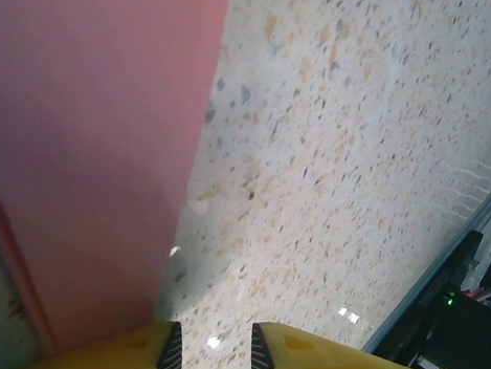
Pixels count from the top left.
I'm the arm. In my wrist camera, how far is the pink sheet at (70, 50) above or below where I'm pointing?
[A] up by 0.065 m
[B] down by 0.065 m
A
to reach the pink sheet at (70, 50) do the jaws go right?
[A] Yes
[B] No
B
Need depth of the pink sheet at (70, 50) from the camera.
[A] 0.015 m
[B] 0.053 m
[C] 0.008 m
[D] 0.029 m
B
